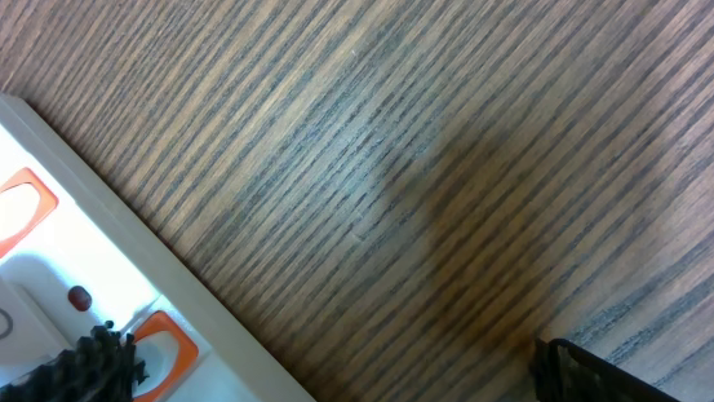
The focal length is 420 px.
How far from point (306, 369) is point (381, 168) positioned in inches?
2.34

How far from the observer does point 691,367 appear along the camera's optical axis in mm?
100

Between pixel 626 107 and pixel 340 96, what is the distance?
0.07m

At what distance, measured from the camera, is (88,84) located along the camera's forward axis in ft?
0.42

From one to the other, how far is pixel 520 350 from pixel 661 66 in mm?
75

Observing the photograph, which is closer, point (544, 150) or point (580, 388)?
point (580, 388)

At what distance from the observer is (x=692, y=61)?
0.320 feet

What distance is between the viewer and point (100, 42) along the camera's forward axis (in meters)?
0.12

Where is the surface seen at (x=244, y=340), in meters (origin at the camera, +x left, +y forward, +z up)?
(0.031, 0.112, -0.038)

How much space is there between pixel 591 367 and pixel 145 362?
98 mm

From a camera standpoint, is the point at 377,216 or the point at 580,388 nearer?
the point at 580,388

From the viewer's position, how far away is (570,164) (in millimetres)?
103

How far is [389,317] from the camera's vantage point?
0.11 metres

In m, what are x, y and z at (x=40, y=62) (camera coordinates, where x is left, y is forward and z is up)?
(0.102, 0.130, 0.044)

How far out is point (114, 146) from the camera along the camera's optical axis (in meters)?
0.13

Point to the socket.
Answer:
[8,272]

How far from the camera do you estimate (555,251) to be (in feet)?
0.34
